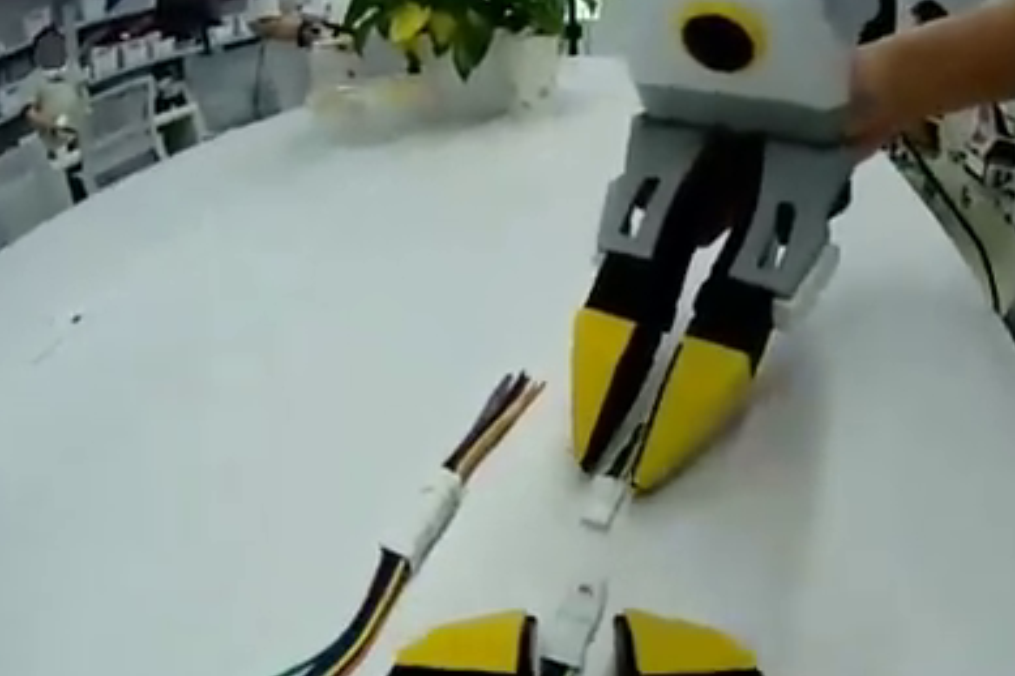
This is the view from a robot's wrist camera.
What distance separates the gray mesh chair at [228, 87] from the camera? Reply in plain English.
211.7 cm.
